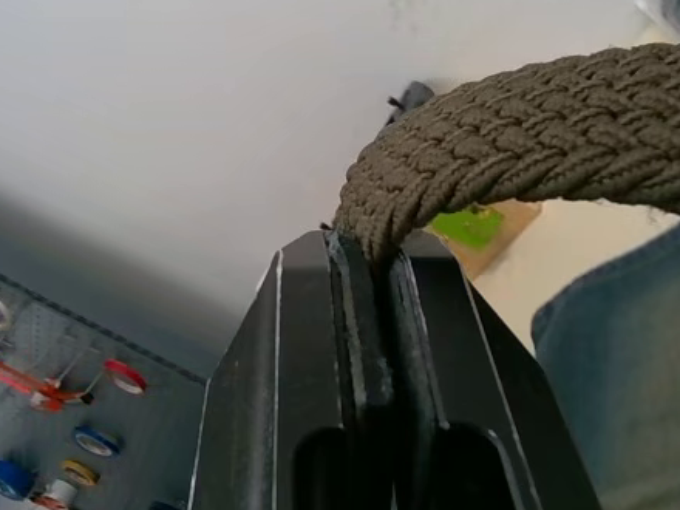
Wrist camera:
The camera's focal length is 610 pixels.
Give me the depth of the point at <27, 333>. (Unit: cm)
I'd say 117.1 centimeters.
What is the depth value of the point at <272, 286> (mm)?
Around 73 millimeters.
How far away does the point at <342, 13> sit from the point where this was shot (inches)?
26.0 inches.
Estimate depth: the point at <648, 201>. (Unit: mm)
About 72 millimeters from the camera.
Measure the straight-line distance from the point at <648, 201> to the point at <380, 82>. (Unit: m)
roughly 0.658 meters
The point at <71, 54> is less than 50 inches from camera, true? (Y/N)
Y.
